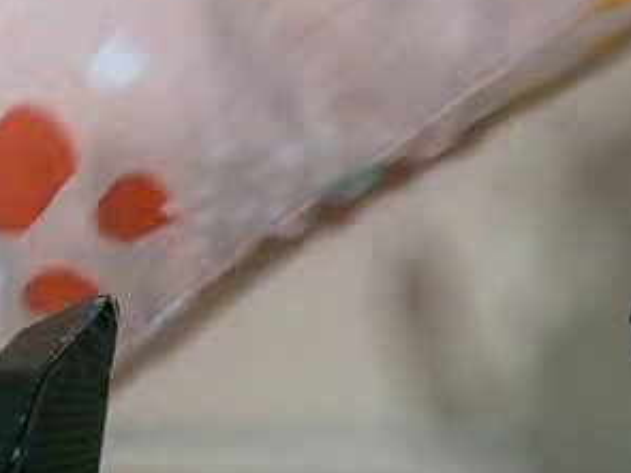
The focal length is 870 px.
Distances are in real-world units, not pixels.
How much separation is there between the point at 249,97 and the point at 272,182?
0.102 feet

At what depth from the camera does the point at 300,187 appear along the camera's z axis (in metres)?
0.24

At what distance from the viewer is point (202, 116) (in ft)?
0.69

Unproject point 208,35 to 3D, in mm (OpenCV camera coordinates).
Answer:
(-25, -47, 201)

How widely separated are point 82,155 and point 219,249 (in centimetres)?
5.1

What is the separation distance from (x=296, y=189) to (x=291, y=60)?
4.4cm

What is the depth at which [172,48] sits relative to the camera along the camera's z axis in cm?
20.3

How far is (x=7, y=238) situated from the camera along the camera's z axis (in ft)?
0.76

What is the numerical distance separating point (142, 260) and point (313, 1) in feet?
0.29

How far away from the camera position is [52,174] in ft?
0.73

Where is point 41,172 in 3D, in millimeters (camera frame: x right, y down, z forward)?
(-70, -17, 221)

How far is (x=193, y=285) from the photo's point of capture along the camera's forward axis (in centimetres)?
26.2

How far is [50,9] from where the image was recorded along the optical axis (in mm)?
209

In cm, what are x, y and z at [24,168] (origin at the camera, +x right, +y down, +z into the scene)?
(-7.5, -1.8, 22.1)

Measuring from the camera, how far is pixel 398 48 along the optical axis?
0.675 ft

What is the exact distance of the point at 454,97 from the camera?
0.710 ft

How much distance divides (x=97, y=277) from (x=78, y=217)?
2.1 cm
